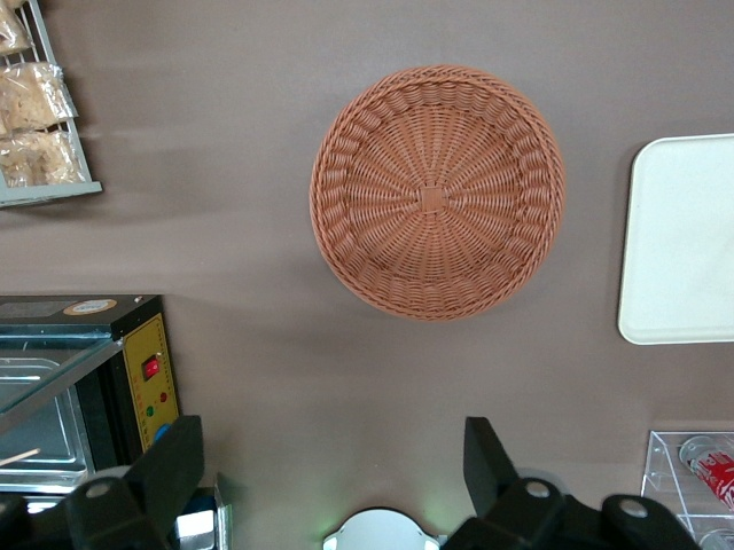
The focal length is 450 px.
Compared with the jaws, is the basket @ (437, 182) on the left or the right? The answer is right.
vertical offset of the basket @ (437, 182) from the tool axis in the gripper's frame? Move 10.8 centimeters up.
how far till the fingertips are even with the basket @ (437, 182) 41.1 centimeters or so.
